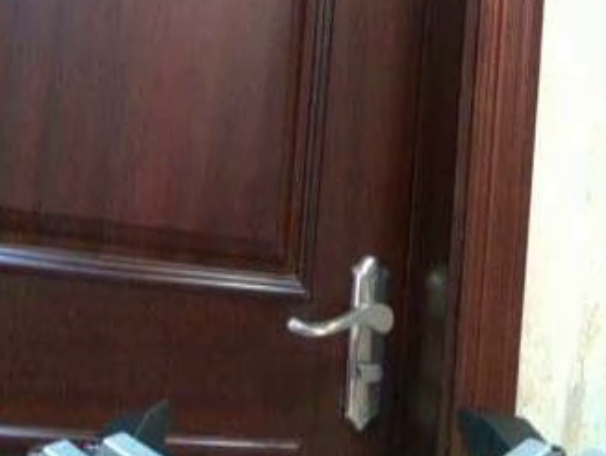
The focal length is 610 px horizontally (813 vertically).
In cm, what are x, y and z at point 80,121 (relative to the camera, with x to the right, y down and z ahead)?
(-23.2, -8.3, 61.3)

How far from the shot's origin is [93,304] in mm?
617

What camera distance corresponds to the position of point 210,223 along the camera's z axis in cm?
64.3

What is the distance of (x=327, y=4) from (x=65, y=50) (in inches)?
11.01

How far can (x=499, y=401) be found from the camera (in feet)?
1.93

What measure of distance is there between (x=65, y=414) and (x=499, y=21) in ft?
1.73

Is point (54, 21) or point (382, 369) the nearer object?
point (54, 21)

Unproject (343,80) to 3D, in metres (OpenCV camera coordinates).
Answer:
(0.042, -0.123, 0.673)

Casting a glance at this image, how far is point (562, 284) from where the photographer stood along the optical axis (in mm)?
635

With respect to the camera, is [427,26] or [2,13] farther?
[427,26]

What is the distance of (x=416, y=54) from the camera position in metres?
0.69

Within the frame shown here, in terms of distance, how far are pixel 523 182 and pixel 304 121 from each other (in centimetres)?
23.0

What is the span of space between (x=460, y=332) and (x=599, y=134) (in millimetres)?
225

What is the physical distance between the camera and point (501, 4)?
1.966ft

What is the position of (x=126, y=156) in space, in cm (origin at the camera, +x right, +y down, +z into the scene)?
(-18.7, -5.6, 62.4)

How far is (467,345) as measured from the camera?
586 mm

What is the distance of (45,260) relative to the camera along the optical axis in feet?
1.99

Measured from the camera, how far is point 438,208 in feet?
2.08

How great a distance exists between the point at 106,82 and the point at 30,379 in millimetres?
240

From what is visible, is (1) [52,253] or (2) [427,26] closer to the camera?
(1) [52,253]

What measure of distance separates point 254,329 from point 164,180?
6.04 inches
